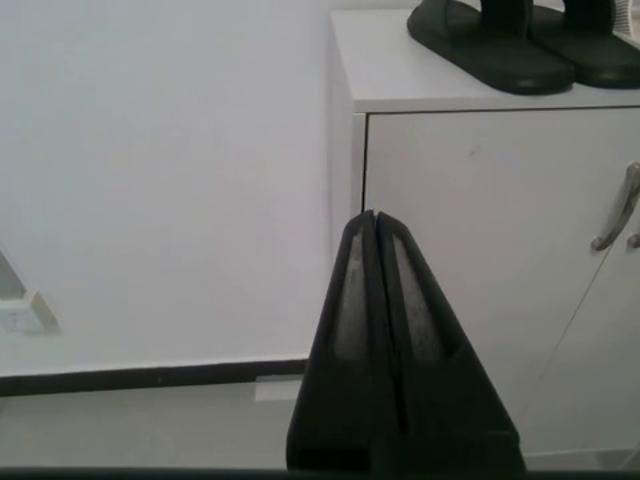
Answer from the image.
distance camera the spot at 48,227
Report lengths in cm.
60.0 cm
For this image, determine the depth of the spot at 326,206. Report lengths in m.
0.591 m
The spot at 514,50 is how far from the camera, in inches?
11.5 in
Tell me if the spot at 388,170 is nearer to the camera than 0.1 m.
no
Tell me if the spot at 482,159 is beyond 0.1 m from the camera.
yes
